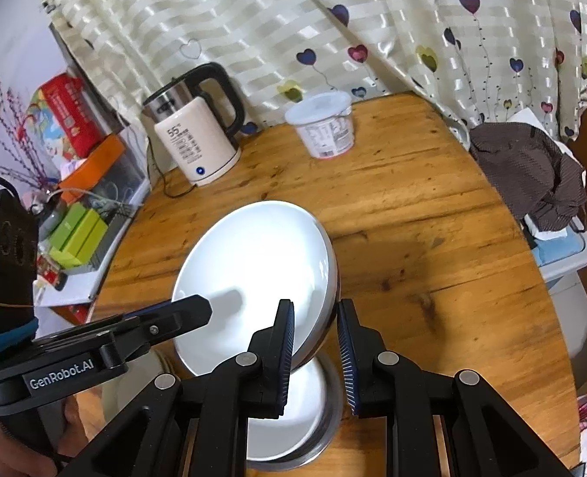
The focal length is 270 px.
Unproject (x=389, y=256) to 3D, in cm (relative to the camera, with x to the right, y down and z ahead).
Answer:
(10.5, 2.0, 28.0)

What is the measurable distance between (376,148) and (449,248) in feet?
0.770

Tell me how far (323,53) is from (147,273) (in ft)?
2.025

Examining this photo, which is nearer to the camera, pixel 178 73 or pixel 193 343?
pixel 193 343

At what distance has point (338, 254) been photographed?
1.018ft

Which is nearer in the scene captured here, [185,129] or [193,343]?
[193,343]

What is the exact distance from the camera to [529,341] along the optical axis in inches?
6.11

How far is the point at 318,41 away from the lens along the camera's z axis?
1.652 ft

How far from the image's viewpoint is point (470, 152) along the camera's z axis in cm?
56.0

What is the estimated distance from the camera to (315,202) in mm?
386

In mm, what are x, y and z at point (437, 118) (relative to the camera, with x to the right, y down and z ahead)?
(269, -230, 417)

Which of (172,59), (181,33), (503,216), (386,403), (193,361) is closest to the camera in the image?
(386,403)

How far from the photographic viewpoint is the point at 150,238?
529mm

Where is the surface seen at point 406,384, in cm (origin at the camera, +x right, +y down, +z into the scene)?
(3.1, 4.2, 6.3)

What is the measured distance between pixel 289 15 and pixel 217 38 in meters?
0.177

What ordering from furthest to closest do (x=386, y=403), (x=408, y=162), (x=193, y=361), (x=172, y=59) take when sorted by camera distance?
(x=172, y=59) > (x=408, y=162) > (x=193, y=361) > (x=386, y=403)

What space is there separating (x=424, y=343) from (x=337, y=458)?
0.428ft

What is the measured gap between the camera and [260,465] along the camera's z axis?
0.154 meters

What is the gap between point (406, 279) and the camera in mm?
254

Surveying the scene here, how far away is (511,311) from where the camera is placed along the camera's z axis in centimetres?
18.1

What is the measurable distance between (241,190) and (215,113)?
197mm

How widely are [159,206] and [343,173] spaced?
472mm

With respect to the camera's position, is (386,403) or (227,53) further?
(227,53)
